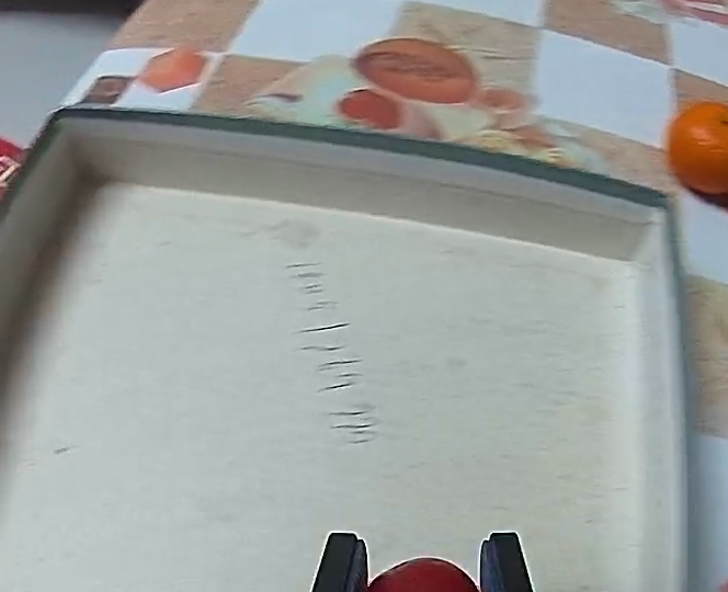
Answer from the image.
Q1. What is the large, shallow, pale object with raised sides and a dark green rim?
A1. It is an open shallow box or tray.

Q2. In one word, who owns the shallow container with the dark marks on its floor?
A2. Unknown

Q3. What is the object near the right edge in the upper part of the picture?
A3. It is an orange citrus fruit, such as a mandarin.

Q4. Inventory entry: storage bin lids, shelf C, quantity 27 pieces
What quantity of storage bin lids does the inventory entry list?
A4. The entry lists 27 pieces.

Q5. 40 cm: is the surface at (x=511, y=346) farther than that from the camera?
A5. no

